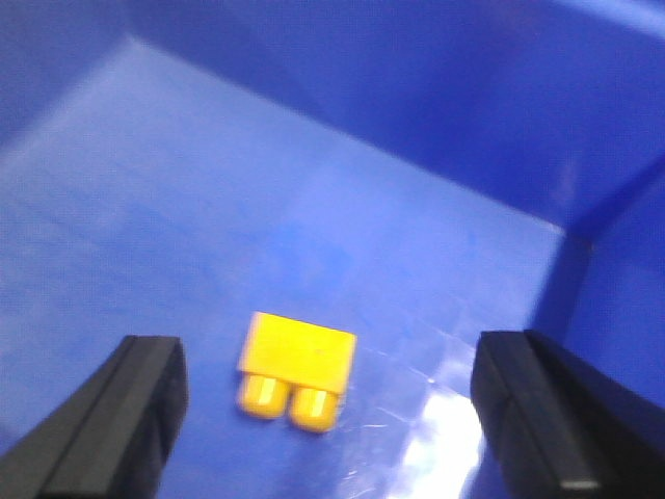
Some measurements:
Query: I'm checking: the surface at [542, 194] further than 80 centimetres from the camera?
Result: No
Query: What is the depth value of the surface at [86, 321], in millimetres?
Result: I'd say 356 millimetres.
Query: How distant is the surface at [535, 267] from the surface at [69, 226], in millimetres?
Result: Roughly 352 millimetres in a straight line.
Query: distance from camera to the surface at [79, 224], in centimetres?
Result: Depth: 39 centimetres.
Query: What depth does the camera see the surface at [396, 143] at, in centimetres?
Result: 42 centimetres or so.
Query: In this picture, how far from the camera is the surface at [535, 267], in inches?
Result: The camera is 15 inches from the surface at [535, 267].
